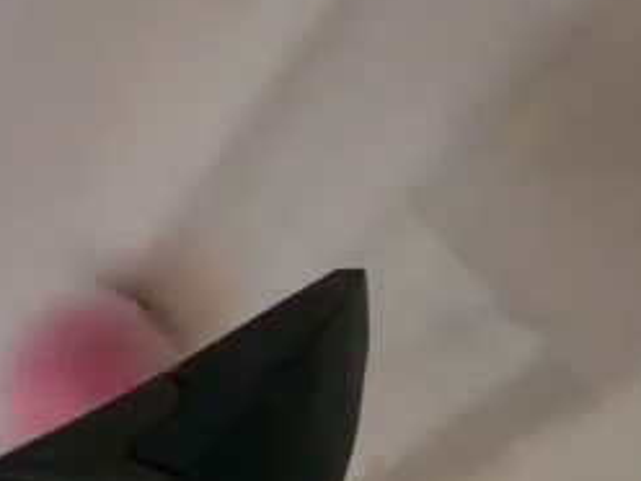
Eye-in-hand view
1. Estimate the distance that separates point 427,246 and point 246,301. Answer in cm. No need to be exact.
4cm
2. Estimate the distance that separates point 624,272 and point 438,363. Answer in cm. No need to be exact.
4cm
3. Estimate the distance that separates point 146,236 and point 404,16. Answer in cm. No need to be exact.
7cm
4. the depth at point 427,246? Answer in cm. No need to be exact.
15cm
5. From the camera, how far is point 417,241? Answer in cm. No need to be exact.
15cm
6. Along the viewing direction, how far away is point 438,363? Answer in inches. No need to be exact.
6in
